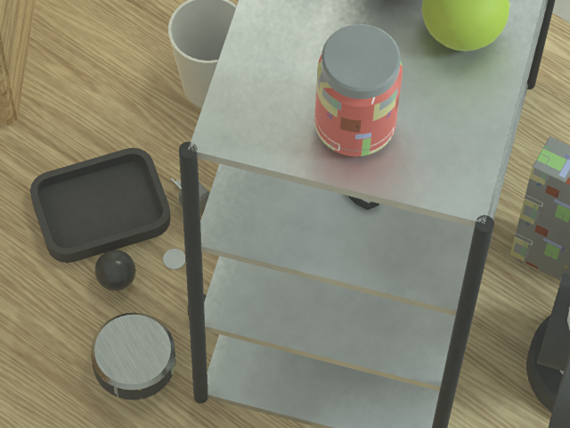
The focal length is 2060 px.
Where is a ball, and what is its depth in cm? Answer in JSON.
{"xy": [115, 270], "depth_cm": 211.5}
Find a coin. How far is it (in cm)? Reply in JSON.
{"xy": [174, 259], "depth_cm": 216.5}
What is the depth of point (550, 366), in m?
2.033
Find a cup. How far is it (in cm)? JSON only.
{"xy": [199, 41], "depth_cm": 224.1}
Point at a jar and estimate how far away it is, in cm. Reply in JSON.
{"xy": [358, 90], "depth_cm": 155.2}
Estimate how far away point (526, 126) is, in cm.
224.9
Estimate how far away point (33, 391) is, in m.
2.095
